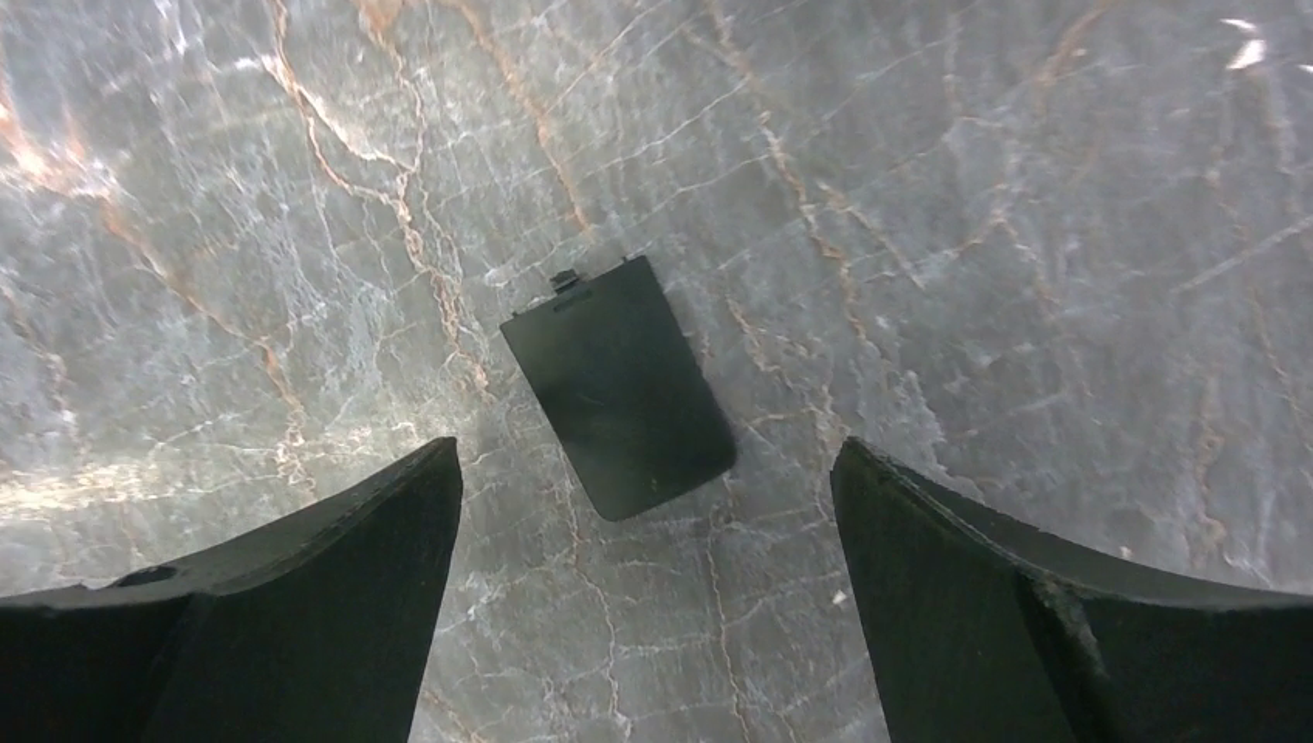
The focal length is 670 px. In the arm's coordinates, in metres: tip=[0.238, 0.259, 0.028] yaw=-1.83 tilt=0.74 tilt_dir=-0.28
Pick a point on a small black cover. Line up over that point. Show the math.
Small black cover: pixel (599, 347)
Going straight down, the gripper lands at: (645, 435)
Gap right in the picture ≈ -0.011 m
Gap up in the picture ≈ 0.022 m
Picture right, in the arm's axes = (cos(yaw), sin(yaw)) = (cos(-1.83), sin(-1.83)) = (-0.256, -0.967)
Picture up, in the arm's axes = (-sin(yaw), cos(yaw)) = (0.967, -0.256)
Move = gap right · picture right + gap up · picture up = -0.011 · (-0.256, -0.967) + 0.022 · (0.967, -0.256) = (0.024, 0.005) m
Target = tip + move = (0.238, 0.259) + (0.024, 0.005) = (0.262, 0.264) m
Length of the move = √(0.024² + 0.005²) = 0.025 m
Already lined up (within 0.02 m)? 0.025 ≥ 0.02, so no
